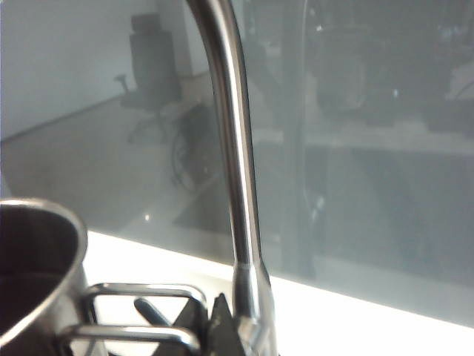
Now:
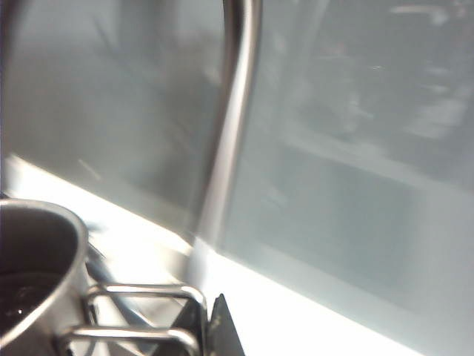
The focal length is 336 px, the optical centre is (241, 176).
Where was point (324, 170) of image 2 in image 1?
[356, 163]
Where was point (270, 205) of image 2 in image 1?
[309, 213]
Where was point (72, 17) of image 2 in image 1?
[79, 78]
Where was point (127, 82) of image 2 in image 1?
[141, 125]
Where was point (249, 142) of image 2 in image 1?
[271, 154]
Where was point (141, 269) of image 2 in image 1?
hidden
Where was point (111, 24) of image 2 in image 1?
[114, 74]
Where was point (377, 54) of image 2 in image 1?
[380, 27]
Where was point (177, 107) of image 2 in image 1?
[192, 136]
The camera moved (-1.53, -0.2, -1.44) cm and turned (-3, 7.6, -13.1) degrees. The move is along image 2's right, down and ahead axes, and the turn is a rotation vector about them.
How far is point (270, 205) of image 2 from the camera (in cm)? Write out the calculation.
Match in image 1: (309, 213)
Lens distortion: small
Corrected for the turn = (309, 213) rotated by (3, -7.6, 13.1) degrees = (256, 204)
Shift in x = 256 - 270 = -14 px
Pixels from centre = 256 - 241 = 15 px
Depth = (focal length * move right - pixels from centre * move ahead) / shift = (336 * (-1.53) - 15 * (-1.44)) / (-14) = (-514.08 - (-21.6)) / (-14) = -492.48 / (-14) = 35.2 cm
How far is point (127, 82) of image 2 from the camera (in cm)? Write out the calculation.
Match in image 1: (141, 125)
Lens distortion: small
Corrected for the turn = (141, 125) rotated by (3, -7.6, 13.1) degrees = (107, 76)
Shift in x = 107 - 127 = -20 px
Pixels from centre = 107 - 241 = -134 px
Depth = (focal length * move right - pixels from centre * move ahead) / shift = (336 * (-1.53) - (-134) * (-1.44)) / (-20) = (-514.08 - 192.96) / (-20) = -707.04 / (-20) = 35.4 cm
